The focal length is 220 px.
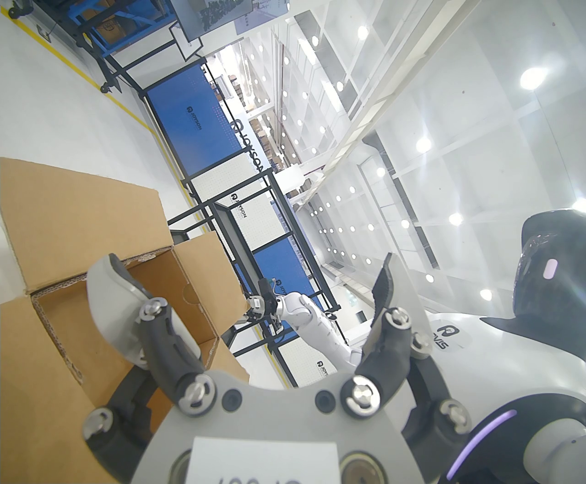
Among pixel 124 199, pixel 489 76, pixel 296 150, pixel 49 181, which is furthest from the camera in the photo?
pixel 296 150

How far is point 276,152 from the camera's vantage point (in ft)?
22.37

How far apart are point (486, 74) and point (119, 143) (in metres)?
6.10

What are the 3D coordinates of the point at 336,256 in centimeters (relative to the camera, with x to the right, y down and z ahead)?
(195.0, 36.8, 766.5)

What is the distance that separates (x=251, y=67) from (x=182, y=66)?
362.0 centimetres

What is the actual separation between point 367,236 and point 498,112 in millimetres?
4273

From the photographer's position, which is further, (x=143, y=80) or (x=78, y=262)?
(x=143, y=80)

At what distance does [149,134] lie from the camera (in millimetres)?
2789

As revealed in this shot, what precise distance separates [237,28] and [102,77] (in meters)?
1.84

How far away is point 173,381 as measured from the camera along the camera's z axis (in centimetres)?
6.5

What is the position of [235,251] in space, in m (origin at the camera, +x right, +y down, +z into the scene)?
(-0.225, 0.028, 1.105)

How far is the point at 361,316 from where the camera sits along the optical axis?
6.53m

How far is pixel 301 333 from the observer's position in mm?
758

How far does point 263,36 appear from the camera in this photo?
512.6 centimetres

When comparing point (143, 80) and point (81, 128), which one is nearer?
point (81, 128)

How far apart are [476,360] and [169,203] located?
273.4cm

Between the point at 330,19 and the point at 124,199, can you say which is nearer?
the point at 124,199

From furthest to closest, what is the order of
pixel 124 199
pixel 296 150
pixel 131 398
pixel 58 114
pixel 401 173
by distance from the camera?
pixel 296 150 > pixel 401 173 > pixel 58 114 > pixel 124 199 > pixel 131 398

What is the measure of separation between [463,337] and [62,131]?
2.19 m

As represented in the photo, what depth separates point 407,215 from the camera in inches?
237.11

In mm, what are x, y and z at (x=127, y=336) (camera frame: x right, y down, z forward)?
(-63, 37, 88)

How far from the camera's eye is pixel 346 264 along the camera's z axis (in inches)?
300.81

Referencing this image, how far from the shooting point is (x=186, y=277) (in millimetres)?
471
